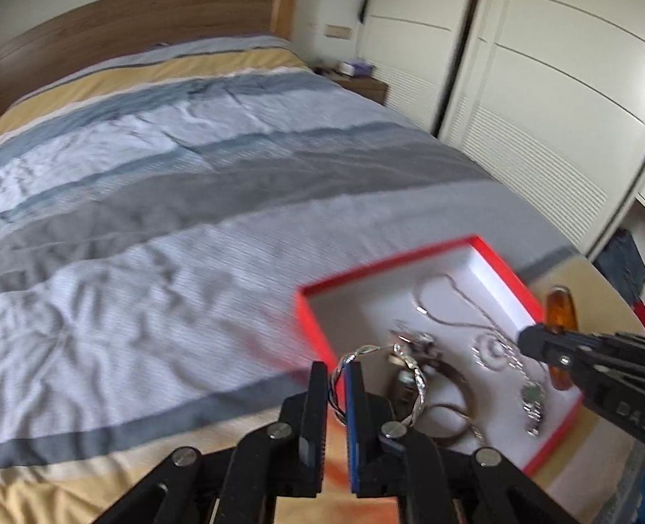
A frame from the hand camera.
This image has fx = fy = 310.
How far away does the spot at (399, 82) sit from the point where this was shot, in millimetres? 1460 millimetres
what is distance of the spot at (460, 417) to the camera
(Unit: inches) 7.8 inches
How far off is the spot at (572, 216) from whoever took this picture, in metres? 0.835 metres
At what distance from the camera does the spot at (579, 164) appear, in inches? 29.8 inches
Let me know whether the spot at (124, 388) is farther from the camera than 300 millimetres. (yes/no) no
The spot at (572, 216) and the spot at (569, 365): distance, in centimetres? 109.5 centimetres
